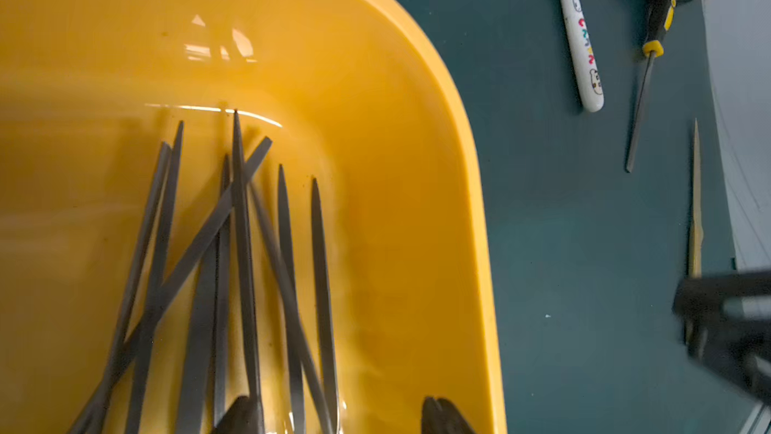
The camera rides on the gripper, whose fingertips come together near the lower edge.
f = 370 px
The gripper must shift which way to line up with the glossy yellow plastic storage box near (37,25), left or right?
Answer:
left
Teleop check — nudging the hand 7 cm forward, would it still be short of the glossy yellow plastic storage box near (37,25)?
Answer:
no
